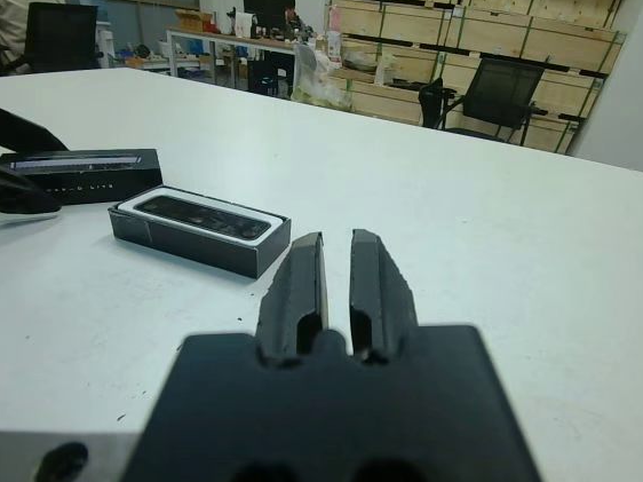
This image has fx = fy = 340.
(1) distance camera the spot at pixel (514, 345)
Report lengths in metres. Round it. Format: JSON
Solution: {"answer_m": 0.19}
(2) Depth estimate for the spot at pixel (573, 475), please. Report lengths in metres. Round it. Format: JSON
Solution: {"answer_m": 0.13}
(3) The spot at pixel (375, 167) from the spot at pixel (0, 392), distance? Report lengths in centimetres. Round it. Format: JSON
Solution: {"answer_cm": 39}
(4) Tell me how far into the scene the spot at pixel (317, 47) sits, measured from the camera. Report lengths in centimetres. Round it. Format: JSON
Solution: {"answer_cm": 276}
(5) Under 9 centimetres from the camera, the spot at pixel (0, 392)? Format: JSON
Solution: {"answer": false}
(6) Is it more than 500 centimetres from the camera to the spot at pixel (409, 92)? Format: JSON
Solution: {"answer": false}
